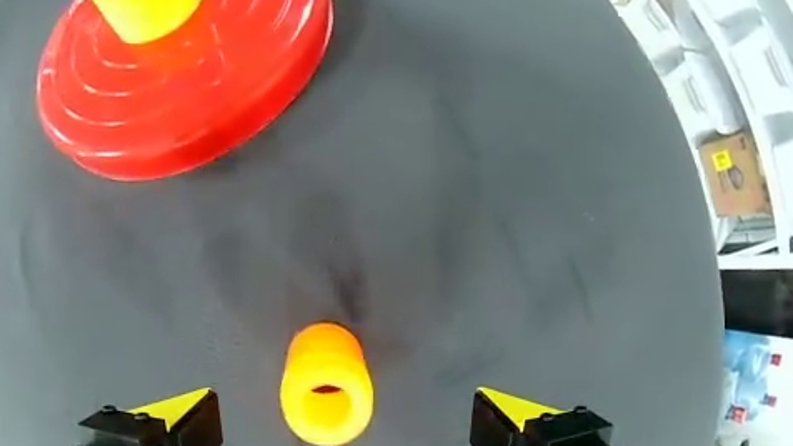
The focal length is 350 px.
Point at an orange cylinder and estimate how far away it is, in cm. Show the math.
Location: (329, 391)
Edge pixels: (282, 385), (372, 385)
Apparent size = 372 − 282 = 90 px
Real size ≈ 2.6 cm
Distance = focal length × real size / apparent size = 350 × 2.6 / 90 = 10.1 cm
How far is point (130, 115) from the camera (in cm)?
11.6
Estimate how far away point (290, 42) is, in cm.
12.3
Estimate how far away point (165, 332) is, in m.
0.141
